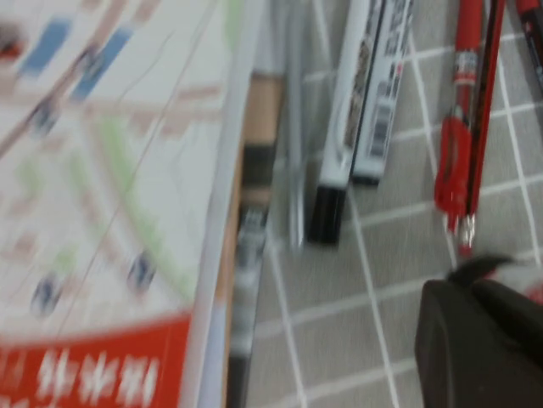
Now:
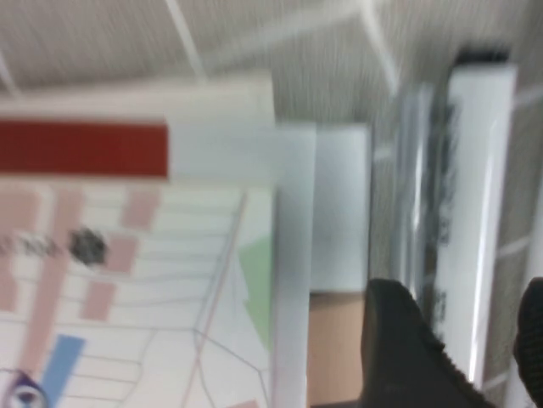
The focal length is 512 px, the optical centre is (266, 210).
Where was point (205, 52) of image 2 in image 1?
out of view
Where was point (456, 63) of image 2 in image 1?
out of view
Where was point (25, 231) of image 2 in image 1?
out of view
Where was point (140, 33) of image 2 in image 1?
out of view
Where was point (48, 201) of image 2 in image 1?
out of view
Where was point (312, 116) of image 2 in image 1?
out of view
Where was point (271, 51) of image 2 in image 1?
out of view
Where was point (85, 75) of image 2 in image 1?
out of view
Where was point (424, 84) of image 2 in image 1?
out of view
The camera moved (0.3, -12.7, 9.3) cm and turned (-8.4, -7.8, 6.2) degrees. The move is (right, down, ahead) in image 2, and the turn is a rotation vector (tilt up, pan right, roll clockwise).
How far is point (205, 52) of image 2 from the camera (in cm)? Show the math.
In image 1: out of view, so can't triangulate
Depth by eye ≈ 14.1 cm
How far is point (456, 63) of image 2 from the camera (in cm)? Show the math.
In image 1: out of view, so can't triangulate
Depth by eye ≈ 14.3 cm
